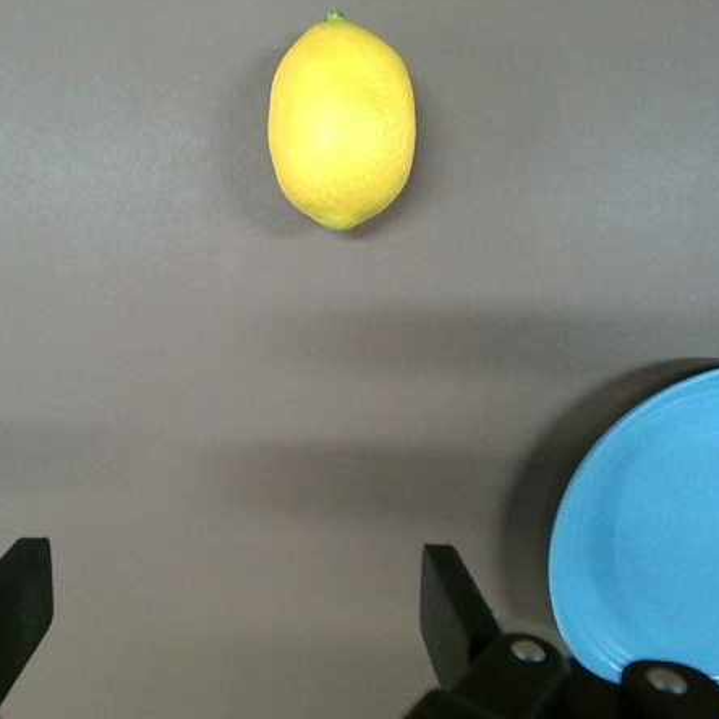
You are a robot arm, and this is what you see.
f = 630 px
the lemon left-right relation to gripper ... Right
